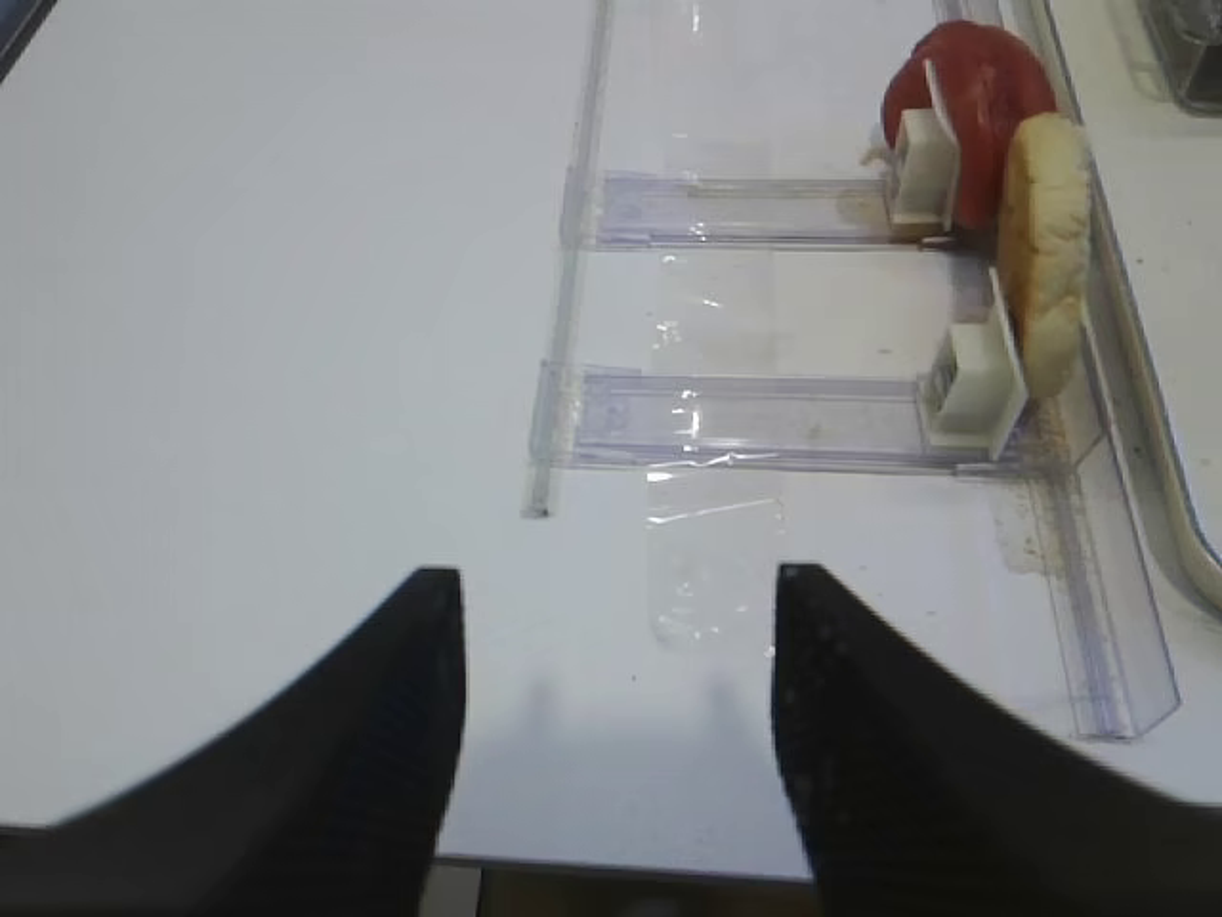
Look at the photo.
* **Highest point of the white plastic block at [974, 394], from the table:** 4.7 centimeters.
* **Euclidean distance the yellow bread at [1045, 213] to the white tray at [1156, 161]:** 16.2 centimeters.
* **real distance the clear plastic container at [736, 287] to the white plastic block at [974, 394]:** 10.5 centimeters.
